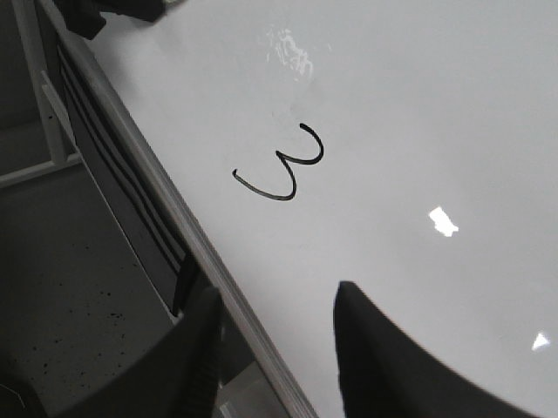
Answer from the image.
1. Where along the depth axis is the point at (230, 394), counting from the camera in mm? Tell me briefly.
Estimated at 622mm.
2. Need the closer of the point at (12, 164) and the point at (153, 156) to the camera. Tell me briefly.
The point at (153, 156), I think.
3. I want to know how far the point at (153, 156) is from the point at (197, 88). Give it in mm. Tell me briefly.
Roughly 76mm.
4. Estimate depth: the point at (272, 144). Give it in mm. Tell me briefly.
About 341mm.
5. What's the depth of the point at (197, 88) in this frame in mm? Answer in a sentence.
It's 374mm away.
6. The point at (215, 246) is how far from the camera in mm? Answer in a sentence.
The point at (215, 246) sits about 366mm away.
